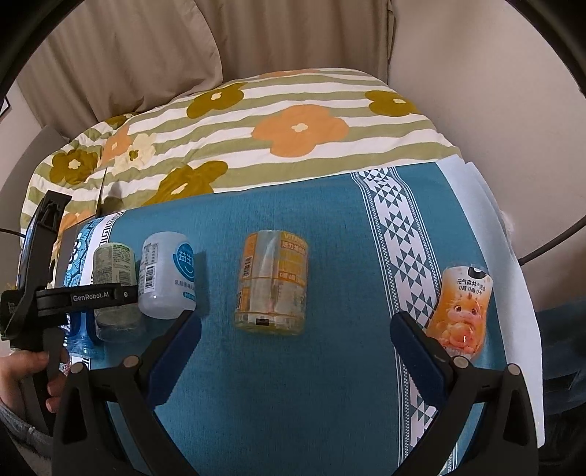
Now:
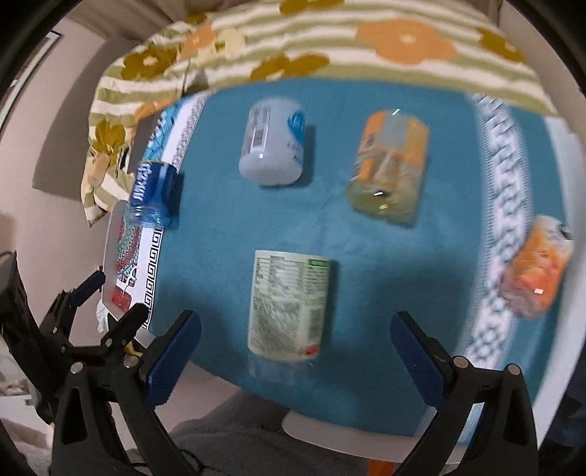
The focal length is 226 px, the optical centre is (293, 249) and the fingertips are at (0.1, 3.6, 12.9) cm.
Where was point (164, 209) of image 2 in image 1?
[89, 341]
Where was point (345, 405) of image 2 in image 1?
out of view
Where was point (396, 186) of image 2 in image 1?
[275, 311]
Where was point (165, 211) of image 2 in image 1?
[90, 342]
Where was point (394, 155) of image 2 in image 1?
[268, 280]
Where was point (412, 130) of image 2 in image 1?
[285, 247]
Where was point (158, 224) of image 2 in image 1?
[85, 354]
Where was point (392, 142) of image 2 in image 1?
[266, 266]
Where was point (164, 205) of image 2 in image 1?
[89, 337]
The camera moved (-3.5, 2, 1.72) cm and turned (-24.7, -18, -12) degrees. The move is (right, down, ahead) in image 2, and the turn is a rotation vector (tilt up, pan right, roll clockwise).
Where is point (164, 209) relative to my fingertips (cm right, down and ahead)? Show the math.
Same point in image 1: (89, 341)
Lens distortion: too large to triangulate
Estimated depth ≈ 25.8 cm
Right of the camera ≈ -17.0 cm
Down from the camera ≈ -5.3 cm
From the fingertips = (right, down, depth) - fingertips = (-17.0, -5.3, 25.8) - (0.1, 3.6, 12.9) = (-17.1, -8.9, 12.9) cm
Between the fingers? no
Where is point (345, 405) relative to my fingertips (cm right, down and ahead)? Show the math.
Same point in image 1: out of view, so can't triangulate
Estimated depth ≈ 18.7 cm
Right of the camera ≈ 5.3 cm
Down from the camera ≈ 16.0 cm
From the fingertips = (right, down, depth) - fingertips = (5.3, 16.0, 18.7) - (0.1, 3.6, 12.9) = (5.2, 12.4, 5.8) cm
Between the fingers? no
